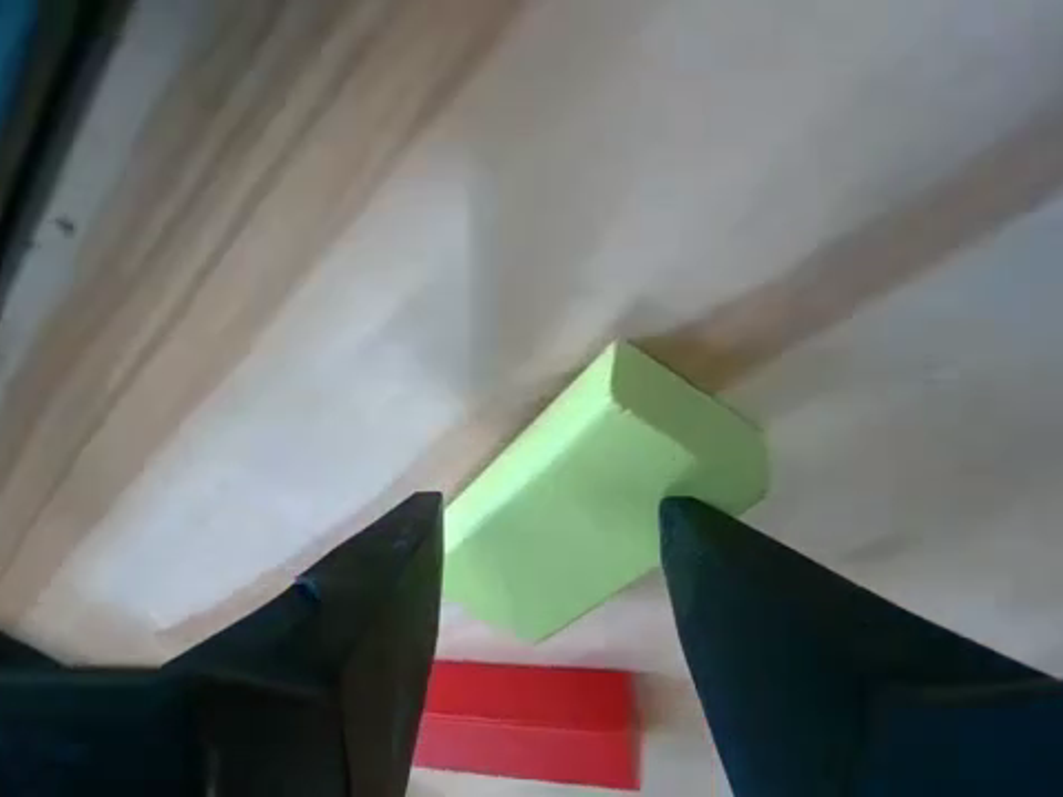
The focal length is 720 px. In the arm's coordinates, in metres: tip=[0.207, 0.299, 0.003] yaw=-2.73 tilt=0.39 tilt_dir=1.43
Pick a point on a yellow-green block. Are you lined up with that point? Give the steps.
Yellow-green block: pixel (634, 441)
Spot straight below the gripper: (574, 505)
Offset right in the image ≈ 0.008 m
Offset up in the image ≈ 0.015 m
Image right, in the arm's axes = (cos(yaw), sin(yaw)) = (cos(-2.73), sin(-2.73)) = (-0.916, -0.400)
Image up, in the arm's axes = (-sin(yaw), cos(yaw)) = (0.400, -0.916)
Move = offset right × image right + offset up × image up = 0.008 × (-0.916, -0.400) + 0.015 × (0.400, -0.916) = (-0.001, -0.017) m
Target = tip + move = (0.207, 0.299) + (-0.001, -0.017) = (0.206, 0.282) m
Length of the move = √((-0.001)² + (-0.017)²) = 0.017 m
Lined up (within 0.02 m)? 0.017 < 0.02, so yes
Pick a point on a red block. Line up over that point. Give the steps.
Red block: pixel (534, 722)
Spot straight below the gripper: (574, 505)
Offset right in the image ≈ -0.005 m
Offset up in the image ≈ -0.077 m
Image right, in the arm's axes = (cos(yaw), sin(yaw)) = (cos(-2.73), sin(-2.73)) = (-0.916, -0.400)
Image up, in the arm's axes = (-sin(yaw), cos(yaw)) = (0.400, -0.916)
Move = offset right × image right + offset up × image up = -0.005 × (-0.916, -0.400) + (-0.077) × (0.400, -0.916) = (-0.026, 0.073) m
Target = tip + move = (0.207, 0.299) + (-0.026, 0.073) = (0.181, 0.372) m
Length of the move = √((-0.026)² + 0.073²) = 0.077 m
Already lined up (within 0.02 m)? 0.077 ≥ 0.02, so no
